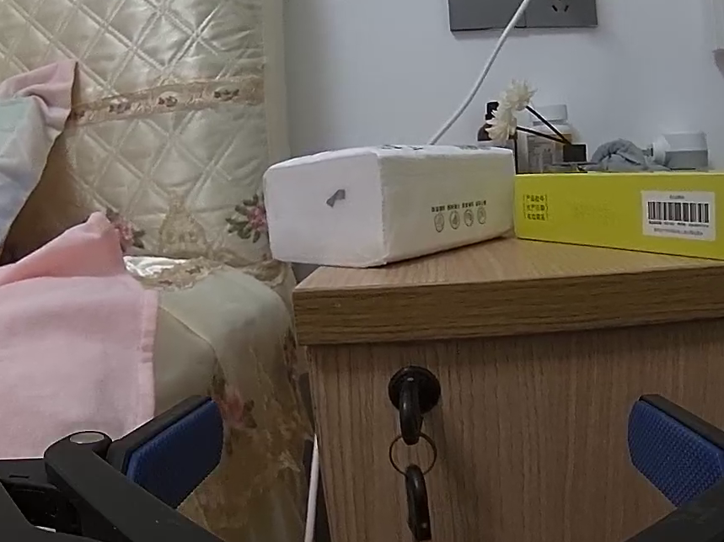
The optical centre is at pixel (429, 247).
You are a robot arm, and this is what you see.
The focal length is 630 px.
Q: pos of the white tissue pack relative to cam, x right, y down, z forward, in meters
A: [-0.042, -0.019, 0.311]
